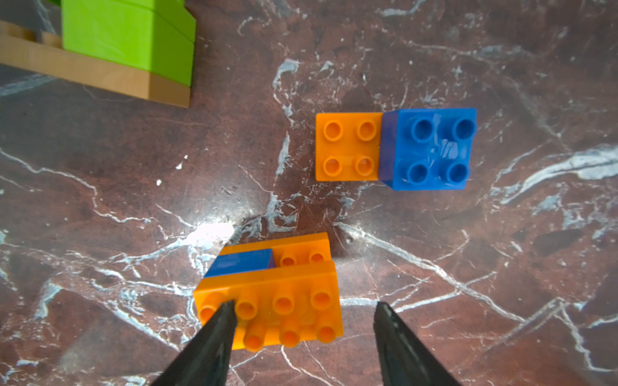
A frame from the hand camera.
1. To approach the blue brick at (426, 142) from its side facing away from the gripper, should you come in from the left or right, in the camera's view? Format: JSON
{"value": "right"}
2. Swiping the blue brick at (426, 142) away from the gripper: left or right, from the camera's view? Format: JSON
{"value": "right"}
